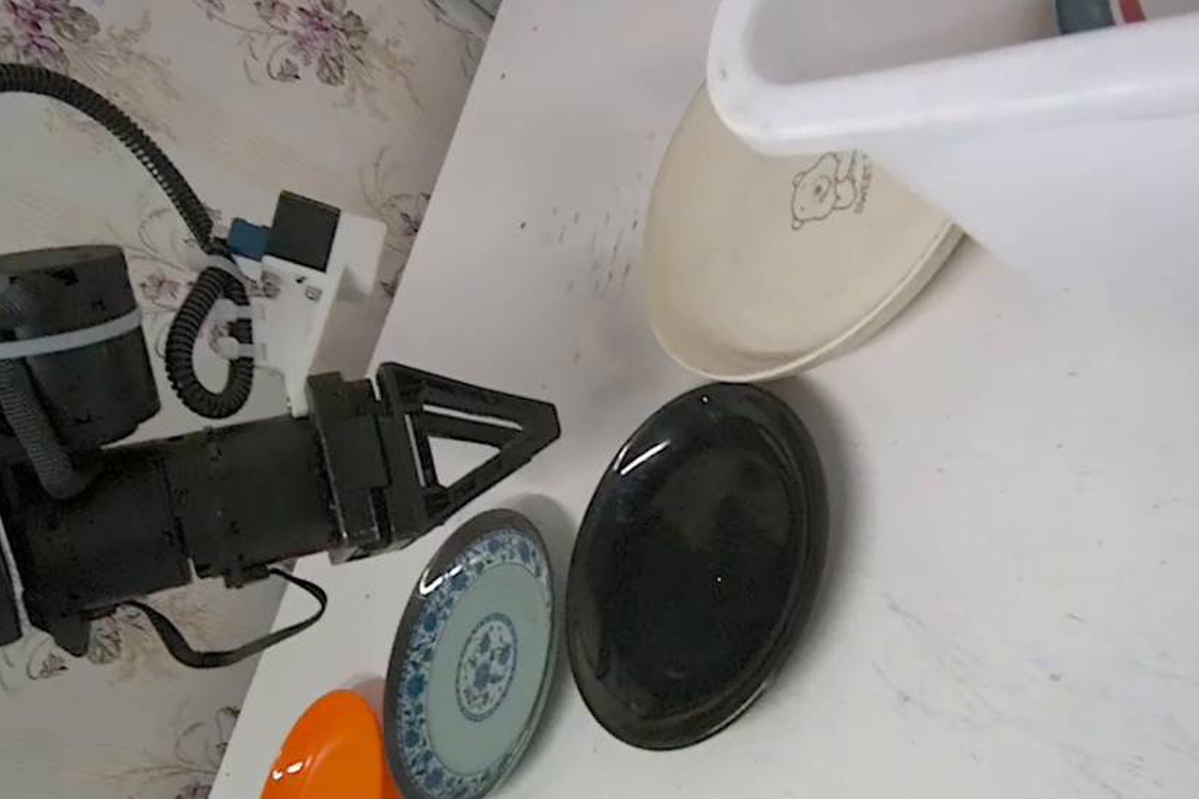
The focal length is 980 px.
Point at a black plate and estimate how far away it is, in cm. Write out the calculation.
Position in the image: (696, 564)
Opposite edges: (612, 733), (778, 401)
Span in the image = √((778 − 612)² + (733 − 401)²) = 371 px
True span ≈ 14.9 cm
Distance = focal length × true span ÷ span in the image = 980 × 14.9 ÷ 371 = 39.4 cm
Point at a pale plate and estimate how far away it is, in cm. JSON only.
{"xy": [793, 251], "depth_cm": 45.1}
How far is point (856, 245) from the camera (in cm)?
42.2
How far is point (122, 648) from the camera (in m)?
0.731
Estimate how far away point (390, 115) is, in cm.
81.6
